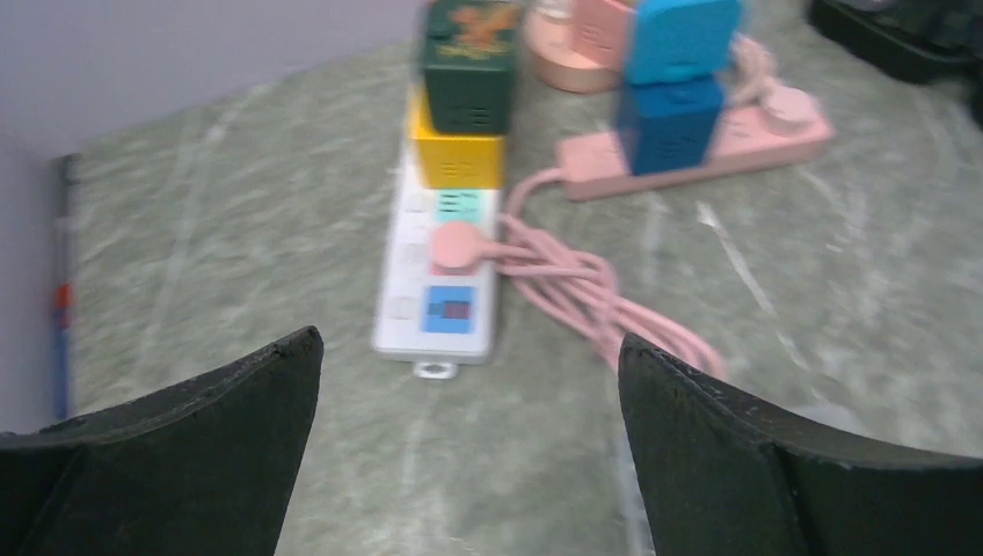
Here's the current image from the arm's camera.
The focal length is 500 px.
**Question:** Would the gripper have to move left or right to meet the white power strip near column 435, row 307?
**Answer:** left

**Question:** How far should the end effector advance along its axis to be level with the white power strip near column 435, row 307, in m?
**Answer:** 0.122

